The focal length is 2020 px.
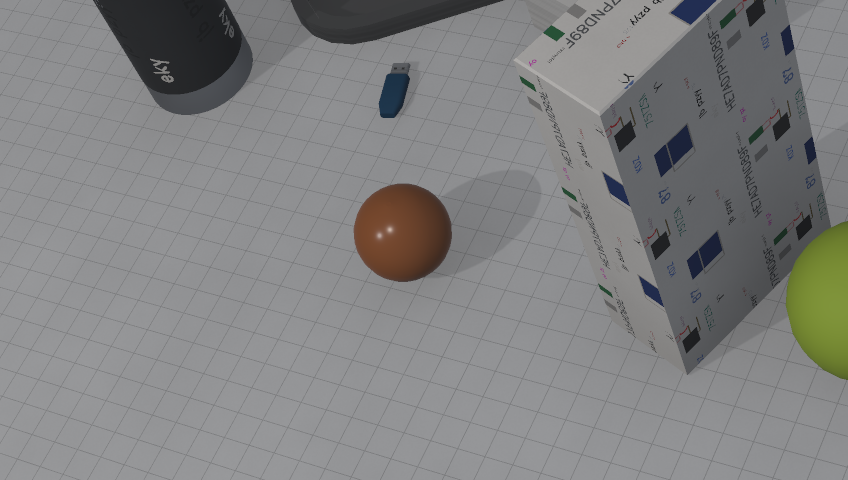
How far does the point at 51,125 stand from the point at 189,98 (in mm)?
75

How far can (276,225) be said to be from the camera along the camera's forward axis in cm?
86.3

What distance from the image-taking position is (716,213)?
71.7 centimetres

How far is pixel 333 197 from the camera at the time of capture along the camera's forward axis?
0.863 meters

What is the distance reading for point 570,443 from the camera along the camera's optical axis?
2.499 feet

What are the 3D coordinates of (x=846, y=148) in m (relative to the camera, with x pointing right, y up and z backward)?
(0.168, 0.036, -0.803)

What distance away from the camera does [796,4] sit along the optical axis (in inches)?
33.57

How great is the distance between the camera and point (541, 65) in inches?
25.80

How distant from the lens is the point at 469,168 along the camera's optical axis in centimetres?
85.1

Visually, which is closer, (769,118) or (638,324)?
(769,118)

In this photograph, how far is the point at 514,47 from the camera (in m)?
0.883

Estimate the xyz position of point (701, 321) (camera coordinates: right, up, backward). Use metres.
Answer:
(0.103, -0.030, -0.750)

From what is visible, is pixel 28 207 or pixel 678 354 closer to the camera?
pixel 678 354

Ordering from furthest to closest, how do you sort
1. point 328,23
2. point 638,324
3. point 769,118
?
1. point 328,23
2. point 638,324
3. point 769,118

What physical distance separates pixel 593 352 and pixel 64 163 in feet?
0.913

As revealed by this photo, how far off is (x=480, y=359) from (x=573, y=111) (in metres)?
0.169

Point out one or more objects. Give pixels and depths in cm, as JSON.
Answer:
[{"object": "box", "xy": [679, 158], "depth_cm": 68.2}, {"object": "plug", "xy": [394, 90], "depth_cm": 88.1}]

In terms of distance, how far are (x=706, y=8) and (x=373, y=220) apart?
0.199 metres
